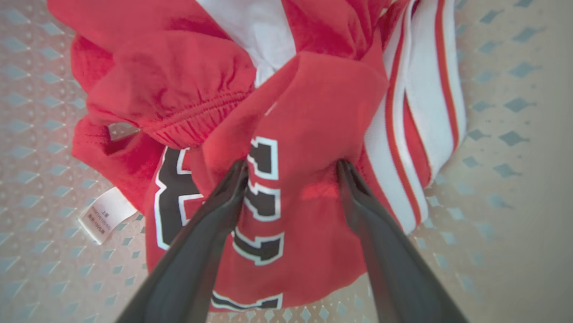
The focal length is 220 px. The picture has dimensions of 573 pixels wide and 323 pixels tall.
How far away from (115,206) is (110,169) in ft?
0.12

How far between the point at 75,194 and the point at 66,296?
55 mm

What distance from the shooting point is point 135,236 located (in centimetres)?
15.8

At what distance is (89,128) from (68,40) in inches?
1.91

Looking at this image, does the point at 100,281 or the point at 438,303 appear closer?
the point at 438,303

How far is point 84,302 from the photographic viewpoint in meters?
0.12

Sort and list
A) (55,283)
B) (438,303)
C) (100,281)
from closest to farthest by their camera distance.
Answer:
(438,303), (55,283), (100,281)

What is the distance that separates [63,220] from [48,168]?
30mm

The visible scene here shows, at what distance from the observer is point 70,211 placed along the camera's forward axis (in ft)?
0.40

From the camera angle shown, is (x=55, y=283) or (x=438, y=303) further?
(x=55, y=283)

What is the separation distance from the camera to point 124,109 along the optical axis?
0.304ft

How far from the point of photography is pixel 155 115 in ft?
0.32

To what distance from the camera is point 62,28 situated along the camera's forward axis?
0.346 feet

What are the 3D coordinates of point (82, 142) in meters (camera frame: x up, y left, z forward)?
(0.007, 0.113, 0.116)

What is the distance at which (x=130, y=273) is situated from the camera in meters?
0.15

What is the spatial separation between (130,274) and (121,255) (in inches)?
0.56

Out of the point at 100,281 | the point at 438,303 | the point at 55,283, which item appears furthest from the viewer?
the point at 100,281

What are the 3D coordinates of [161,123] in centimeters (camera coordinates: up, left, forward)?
(1.5, 5.7, 9.9)

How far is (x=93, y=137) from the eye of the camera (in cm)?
11.6

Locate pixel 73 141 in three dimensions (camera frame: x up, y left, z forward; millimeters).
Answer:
(8, 120, 118)

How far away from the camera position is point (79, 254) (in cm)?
12.3

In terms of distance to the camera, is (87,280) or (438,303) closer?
(438,303)

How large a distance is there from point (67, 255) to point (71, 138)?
6.6 centimetres
